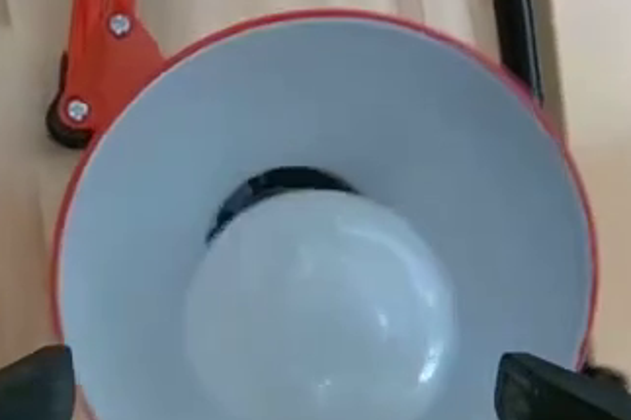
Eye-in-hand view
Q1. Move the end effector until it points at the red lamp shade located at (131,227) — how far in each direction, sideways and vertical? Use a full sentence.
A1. Centering the claw on the red lamp shade located at (131,227) means moving it 3.6cm left and 1.2cm up.

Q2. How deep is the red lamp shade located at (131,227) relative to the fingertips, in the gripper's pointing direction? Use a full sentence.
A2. The along-axis distance from the fingertips to the red lamp shade located at (131,227) works out to 5.3cm.

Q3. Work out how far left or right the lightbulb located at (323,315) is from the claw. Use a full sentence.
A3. The left/right displacement of the lightbulb located at (323,315) relative to the tool tip is 1.0cm right.

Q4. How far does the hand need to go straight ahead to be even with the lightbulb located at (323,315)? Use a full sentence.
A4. Measured along the approach axis, the fingertips are short of the lightbulb located at (323,315) by 4.0cm.

